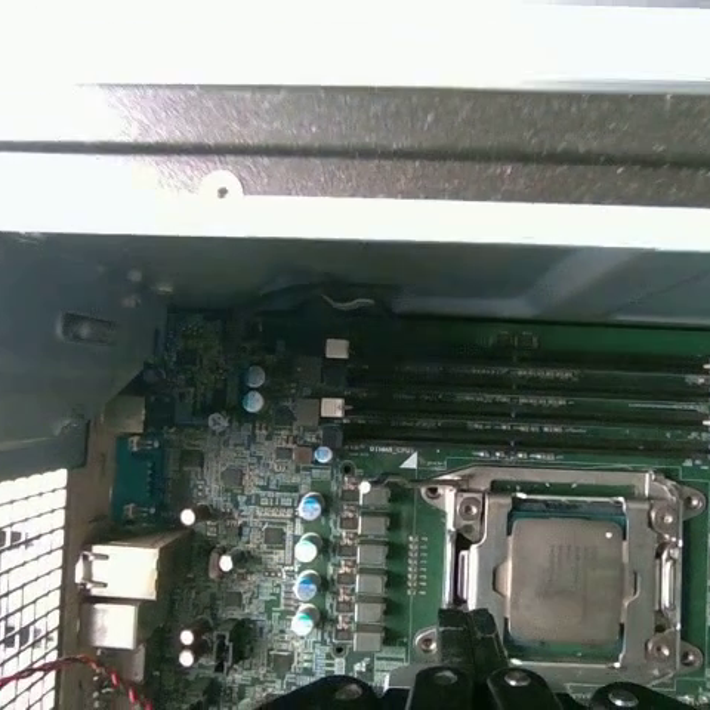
The cpu at (564, 571) sits 20 cm from the camera.
The breadth of the cpu at (564, 571) is about 4 cm.
